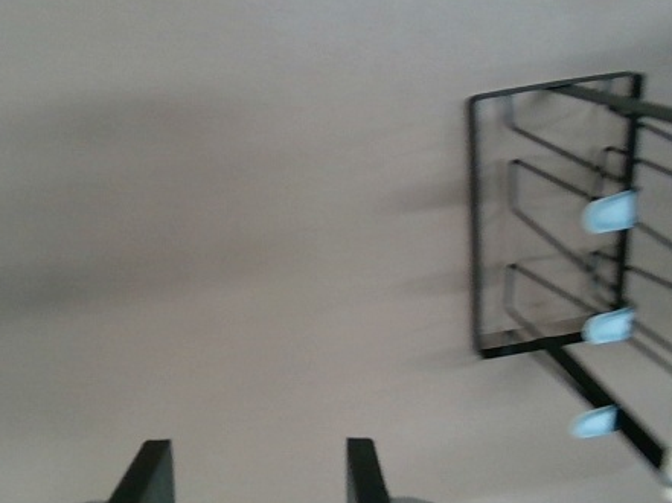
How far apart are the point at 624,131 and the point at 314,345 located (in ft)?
0.977

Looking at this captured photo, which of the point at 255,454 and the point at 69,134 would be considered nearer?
the point at 69,134

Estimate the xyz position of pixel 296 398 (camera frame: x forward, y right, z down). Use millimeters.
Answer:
(516, -35, 128)

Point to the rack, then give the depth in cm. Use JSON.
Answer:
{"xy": [598, 269], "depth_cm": 51.4}

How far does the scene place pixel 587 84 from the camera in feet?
1.479

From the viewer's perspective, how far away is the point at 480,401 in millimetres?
551

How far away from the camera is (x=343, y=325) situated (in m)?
0.496

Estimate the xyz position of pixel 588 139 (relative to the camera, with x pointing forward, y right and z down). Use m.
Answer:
(0.469, 0.195, -0.087)

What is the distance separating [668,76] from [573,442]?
343 mm

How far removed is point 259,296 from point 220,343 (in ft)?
0.176

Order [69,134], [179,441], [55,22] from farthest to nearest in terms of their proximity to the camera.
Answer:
1. [179,441]
2. [69,134]
3. [55,22]

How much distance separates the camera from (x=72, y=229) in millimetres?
426

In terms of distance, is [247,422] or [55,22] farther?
[247,422]

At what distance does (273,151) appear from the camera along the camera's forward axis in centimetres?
43.0

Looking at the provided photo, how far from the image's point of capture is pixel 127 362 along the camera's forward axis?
1.558ft

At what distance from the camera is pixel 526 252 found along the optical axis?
19.60 inches

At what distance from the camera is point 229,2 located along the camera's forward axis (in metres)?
0.386

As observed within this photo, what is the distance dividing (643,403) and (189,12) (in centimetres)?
53.4
